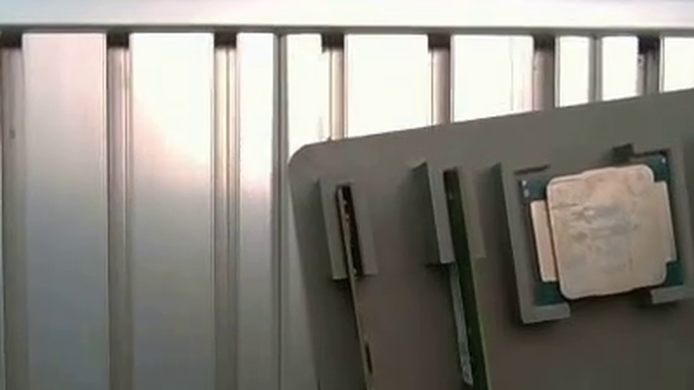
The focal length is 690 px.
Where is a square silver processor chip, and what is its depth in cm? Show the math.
Location: (611, 239)
Endpoints: (536, 241), (671, 222)
Apparent span = √((671 − 536)² + (241 − 222)²) = 136 px
True span ≈ 4.8 cm
Distance = focal length × true span / apparent span = 690 × 4.8 / 136 = 24.4 cm
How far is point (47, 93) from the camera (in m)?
0.252
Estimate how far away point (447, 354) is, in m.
0.251
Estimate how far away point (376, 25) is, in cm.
25.5
